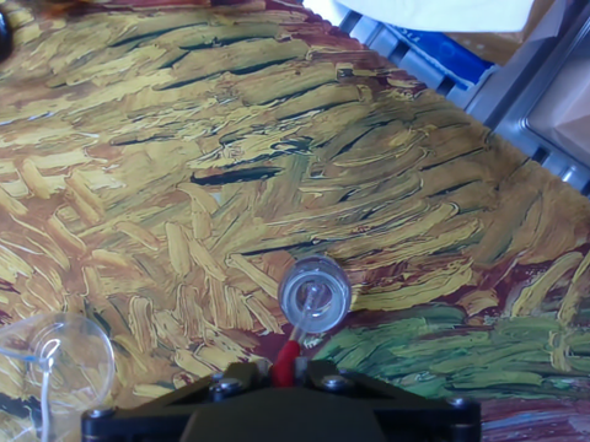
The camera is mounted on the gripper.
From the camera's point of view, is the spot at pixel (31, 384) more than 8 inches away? yes
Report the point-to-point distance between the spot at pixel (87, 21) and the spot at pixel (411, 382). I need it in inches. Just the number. 13.4
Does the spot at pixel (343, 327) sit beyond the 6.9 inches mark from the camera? yes
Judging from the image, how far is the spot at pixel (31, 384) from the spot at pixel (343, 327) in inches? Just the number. 9.0
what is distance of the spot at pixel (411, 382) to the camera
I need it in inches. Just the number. 15.2
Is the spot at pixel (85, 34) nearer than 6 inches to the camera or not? no
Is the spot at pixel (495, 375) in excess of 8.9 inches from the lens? yes
